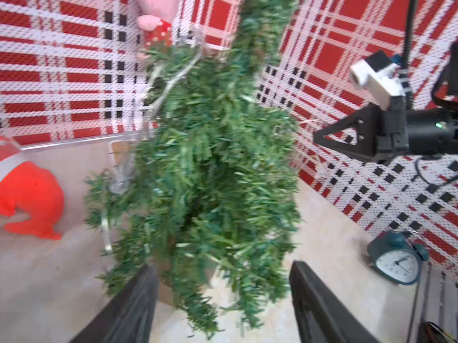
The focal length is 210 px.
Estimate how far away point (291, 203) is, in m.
0.193
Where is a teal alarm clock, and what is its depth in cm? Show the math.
Pixel: (398, 257)
Opposite edges: (384, 276), (406, 239)
Span in the image = √((406 - 384)² + (276 - 239)²) = 43 px
True span ≈ 9.1 cm
Distance = focal length · true span / span in the image = 210 · 9.1 / 43 = 44.4 cm
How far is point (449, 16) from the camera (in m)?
0.450
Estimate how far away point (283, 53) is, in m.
0.736
